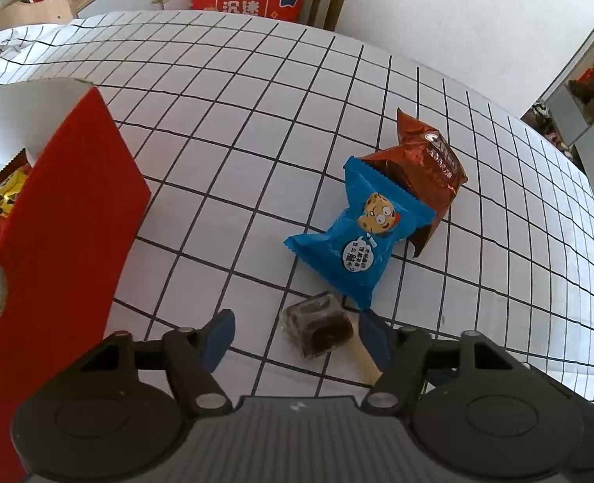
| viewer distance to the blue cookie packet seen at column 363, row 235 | 6 in. |
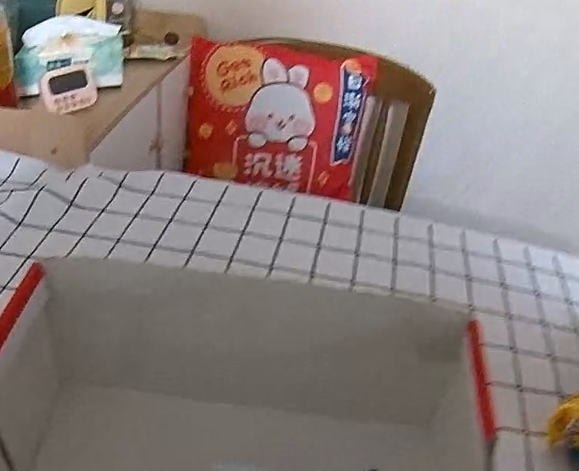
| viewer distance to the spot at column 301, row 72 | 42 in. |
